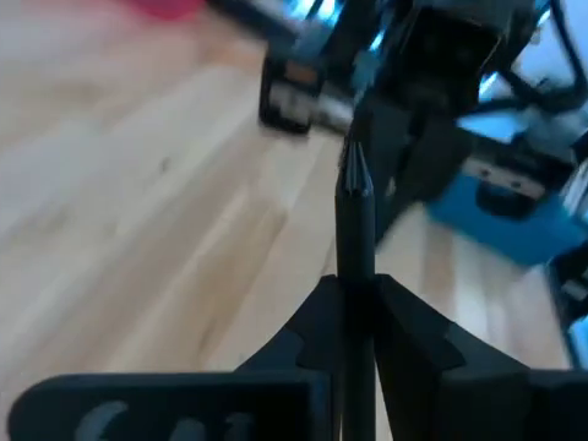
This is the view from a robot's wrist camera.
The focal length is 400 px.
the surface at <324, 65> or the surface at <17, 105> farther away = the surface at <17, 105>
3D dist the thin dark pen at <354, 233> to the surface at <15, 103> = 29.6 cm
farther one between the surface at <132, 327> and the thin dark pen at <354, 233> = the surface at <132, 327>
